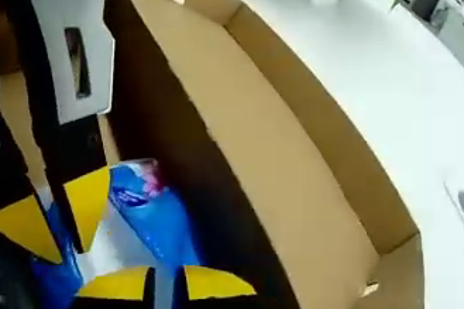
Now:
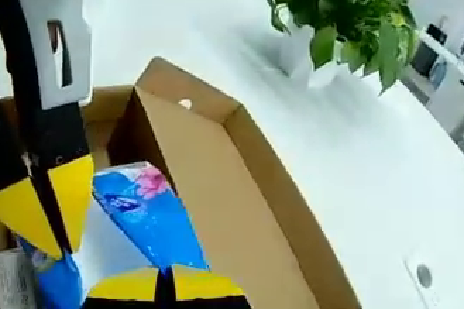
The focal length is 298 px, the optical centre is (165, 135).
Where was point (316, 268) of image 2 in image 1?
[357, 183]
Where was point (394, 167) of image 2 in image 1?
[415, 86]
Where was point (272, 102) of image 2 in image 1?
[277, 13]
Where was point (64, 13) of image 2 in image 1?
moved
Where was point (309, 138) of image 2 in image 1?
[322, 49]
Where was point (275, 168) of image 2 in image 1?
[292, 66]
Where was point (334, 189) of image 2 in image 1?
[359, 101]
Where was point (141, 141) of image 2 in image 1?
[124, 30]
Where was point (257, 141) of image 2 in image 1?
[266, 39]
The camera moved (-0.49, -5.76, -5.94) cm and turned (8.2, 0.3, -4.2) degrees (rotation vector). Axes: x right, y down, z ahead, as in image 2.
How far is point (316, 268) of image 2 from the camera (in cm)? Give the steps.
Match in image 1: (357, 183)
Lens distortion: too large to triangulate
Depth ≈ 25.5 cm
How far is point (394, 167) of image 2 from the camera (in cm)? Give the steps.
Match in image 1: (415, 86)
Lens distortion: too large to triangulate
Depth ≈ 43.4 cm
